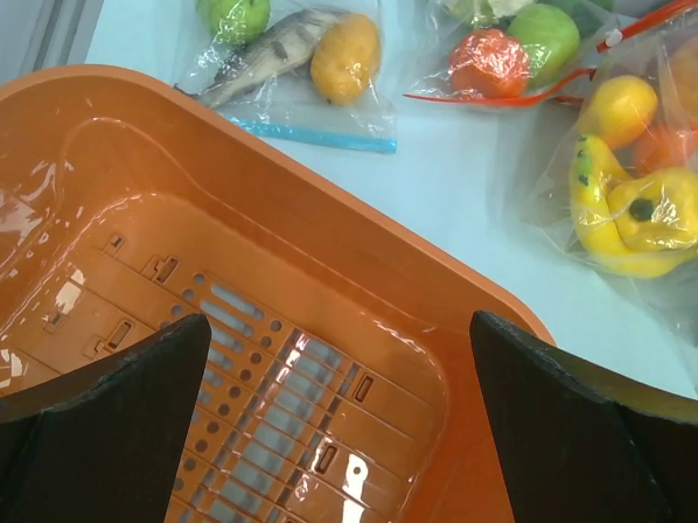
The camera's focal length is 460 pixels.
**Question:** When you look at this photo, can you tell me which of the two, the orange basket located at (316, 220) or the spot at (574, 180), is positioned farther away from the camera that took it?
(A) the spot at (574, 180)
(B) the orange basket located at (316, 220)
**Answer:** A

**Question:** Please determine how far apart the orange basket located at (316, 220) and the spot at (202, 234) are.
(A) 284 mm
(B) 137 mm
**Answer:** B

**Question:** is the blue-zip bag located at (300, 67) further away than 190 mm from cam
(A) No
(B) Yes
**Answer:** B

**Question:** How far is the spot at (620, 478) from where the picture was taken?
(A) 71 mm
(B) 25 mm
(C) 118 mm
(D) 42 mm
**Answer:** A

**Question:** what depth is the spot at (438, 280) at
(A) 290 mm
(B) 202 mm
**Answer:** A

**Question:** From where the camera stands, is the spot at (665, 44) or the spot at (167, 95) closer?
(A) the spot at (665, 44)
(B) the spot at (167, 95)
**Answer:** B

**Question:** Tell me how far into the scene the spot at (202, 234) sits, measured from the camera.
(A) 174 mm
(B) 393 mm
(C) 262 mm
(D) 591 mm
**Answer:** B

